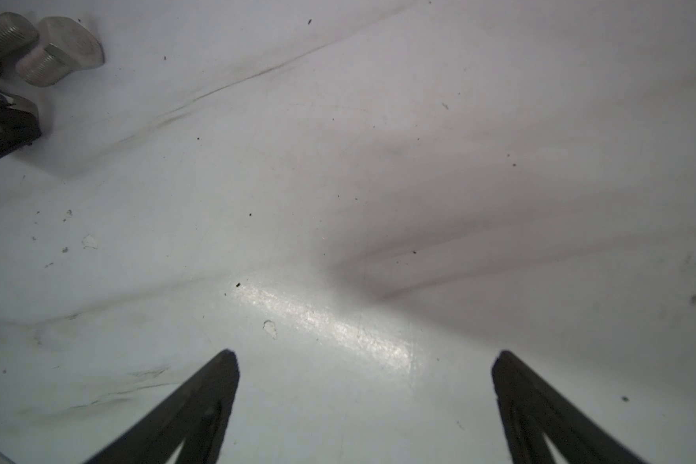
Wrist image vertical direction from the gripper's centerline for the long silver hex-head bolt at [66, 51]:
up
the long silver hex-head bolt at [66, 51] depth along approach from the fingertips (centimetres):
10.9
